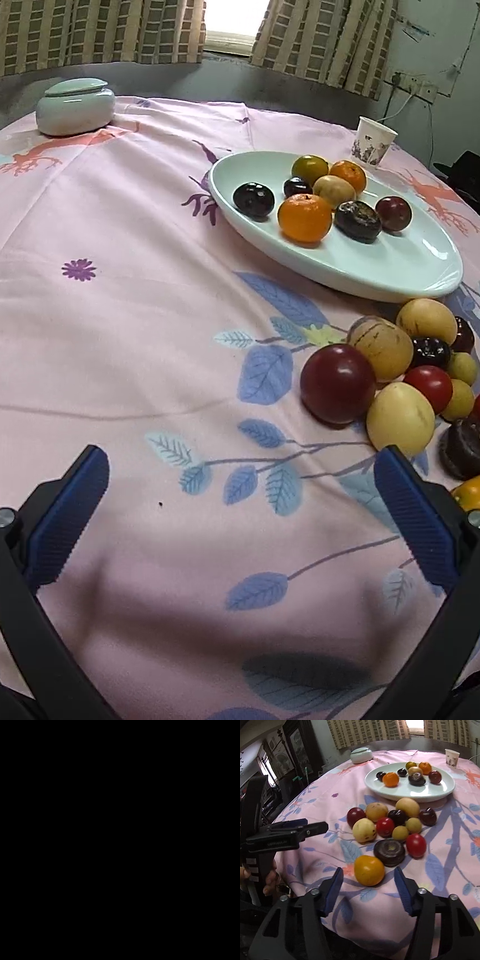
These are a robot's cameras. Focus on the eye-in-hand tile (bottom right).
Q: Along the viewing direction, how far away is the white plate at pixel <409, 791>?
A: about 0.24 meters
Q: Along the viewing direction, how far away is point <342, 782>?
A: about 0.40 meters
Q: Along the viewing direction, how far away is the orange at pixel <390, 779>?
A: about 0.25 meters
Q: Along the viewing direction, how far away is point <355, 780>?
A: about 0.38 meters
Q: Along the viewing direction, how far away is the pale green lidded jar at pixel <361, 755>?
A: about 0.52 meters
Q: Along the viewing direction, how far away is point <312, 802>?
A: about 0.37 meters
